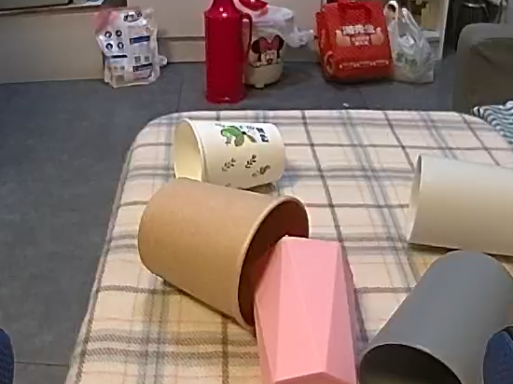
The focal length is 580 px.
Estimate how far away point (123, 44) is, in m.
1.888
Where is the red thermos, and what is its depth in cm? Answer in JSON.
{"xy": [227, 46], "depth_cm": 172.8}
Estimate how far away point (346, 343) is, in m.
0.309
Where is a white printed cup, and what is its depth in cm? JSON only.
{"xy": [228, 153], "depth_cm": 46.8}
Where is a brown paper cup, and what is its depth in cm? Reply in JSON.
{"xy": [217, 246], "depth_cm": 33.4}
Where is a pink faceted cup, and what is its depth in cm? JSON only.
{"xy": [303, 336], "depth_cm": 30.3}
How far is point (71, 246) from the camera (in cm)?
123.2
